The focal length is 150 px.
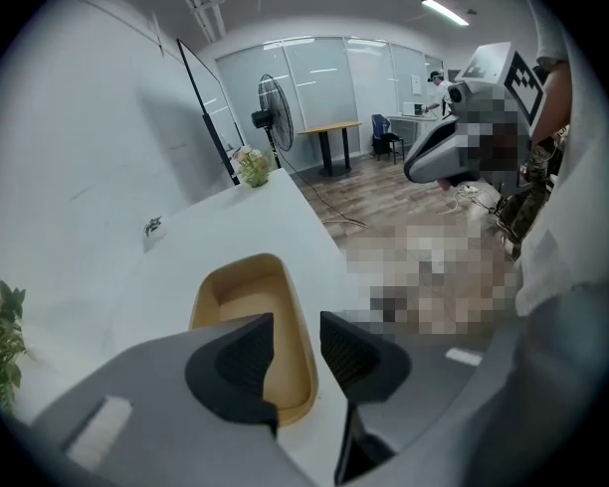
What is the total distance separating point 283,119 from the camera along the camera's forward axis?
47.40 inches

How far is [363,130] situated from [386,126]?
54.4 cm

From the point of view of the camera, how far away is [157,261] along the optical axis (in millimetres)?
325

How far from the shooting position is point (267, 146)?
236.5cm

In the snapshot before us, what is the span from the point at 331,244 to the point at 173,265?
37.2 centimetres

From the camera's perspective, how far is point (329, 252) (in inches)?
8.88

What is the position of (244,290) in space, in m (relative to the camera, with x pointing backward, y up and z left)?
(-0.157, -0.054, 0.067)

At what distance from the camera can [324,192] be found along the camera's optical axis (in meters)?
1.940

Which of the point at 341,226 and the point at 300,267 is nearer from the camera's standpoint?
the point at 300,267

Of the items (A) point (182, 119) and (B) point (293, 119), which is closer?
(A) point (182, 119)

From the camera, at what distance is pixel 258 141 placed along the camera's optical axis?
2.264 m

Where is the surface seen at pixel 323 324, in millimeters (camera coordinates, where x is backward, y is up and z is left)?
(-93, -54, -13)

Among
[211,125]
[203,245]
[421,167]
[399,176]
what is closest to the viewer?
[421,167]

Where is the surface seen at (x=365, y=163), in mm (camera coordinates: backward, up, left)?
(-2449, 1458, -1132)

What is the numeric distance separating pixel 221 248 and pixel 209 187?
1117 millimetres

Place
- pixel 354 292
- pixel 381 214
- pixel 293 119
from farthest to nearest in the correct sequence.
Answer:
pixel 293 119 > pixel 381 214 > pixel 354 292

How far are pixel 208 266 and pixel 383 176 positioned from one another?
2414 millimetres

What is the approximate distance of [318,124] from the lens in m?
2.321

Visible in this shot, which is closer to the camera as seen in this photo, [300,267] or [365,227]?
[300,267]

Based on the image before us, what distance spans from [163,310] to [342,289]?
322mm

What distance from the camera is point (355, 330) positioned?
0.226ft

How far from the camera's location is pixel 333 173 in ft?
7.747

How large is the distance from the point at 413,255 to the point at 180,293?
51.53 inches
